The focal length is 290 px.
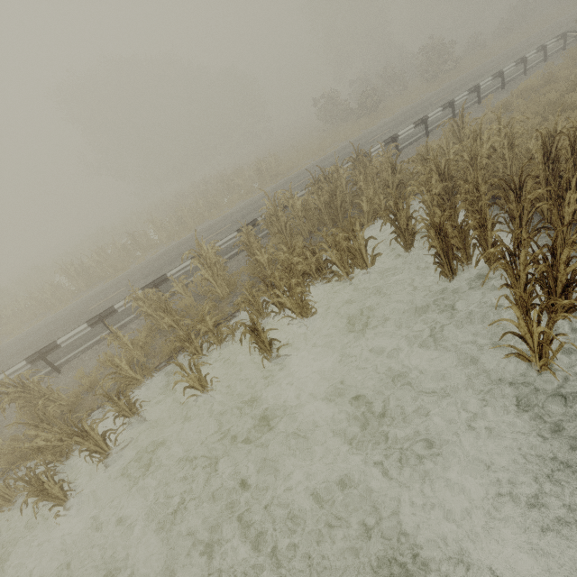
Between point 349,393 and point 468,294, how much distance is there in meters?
3.11

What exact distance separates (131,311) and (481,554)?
11370mm

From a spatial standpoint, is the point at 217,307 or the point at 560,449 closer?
the point at 560,449

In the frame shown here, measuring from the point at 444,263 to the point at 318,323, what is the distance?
3.16 m

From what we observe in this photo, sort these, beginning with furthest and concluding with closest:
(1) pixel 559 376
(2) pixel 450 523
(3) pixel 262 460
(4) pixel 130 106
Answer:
(4) pixel 130 106 > (3) pixel 262 460 > (1) pixel 559 376 > (2) pixel 450 523

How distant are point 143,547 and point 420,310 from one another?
6532 mm

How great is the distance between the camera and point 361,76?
33312 mm

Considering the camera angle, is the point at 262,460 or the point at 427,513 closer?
the point at 427,513

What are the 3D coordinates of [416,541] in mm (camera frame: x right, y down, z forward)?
(1512, 2998, 3420)

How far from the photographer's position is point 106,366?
8398mm

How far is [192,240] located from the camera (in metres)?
15.6

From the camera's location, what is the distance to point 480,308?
540 centimetres

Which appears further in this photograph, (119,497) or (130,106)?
(130,106)

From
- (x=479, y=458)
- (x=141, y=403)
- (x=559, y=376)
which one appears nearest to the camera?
(x=479, y=458)

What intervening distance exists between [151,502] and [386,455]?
4.35 meters

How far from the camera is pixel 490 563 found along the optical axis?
9.89 ft

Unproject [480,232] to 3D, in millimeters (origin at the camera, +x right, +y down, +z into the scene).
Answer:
(3502, -1030, 5273)

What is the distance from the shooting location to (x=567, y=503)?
3068mm

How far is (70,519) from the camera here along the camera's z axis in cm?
573
